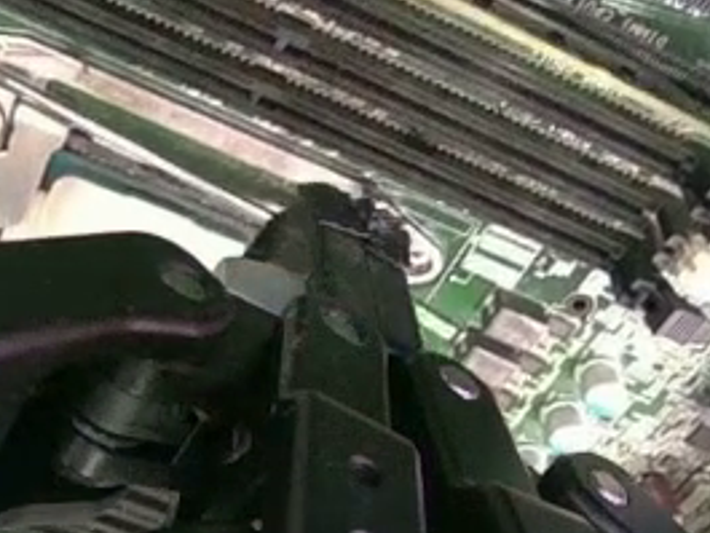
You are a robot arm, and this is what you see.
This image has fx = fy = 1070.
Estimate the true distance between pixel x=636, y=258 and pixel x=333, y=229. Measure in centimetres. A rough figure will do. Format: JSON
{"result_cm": 7}
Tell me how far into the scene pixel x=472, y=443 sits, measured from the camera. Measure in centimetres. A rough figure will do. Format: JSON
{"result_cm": 11}
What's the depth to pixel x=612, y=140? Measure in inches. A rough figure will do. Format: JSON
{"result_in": 7}
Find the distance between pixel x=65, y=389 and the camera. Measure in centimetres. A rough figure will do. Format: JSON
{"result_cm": 10}
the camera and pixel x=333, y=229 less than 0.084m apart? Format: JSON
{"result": false}
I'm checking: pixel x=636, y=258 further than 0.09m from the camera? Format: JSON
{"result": true}
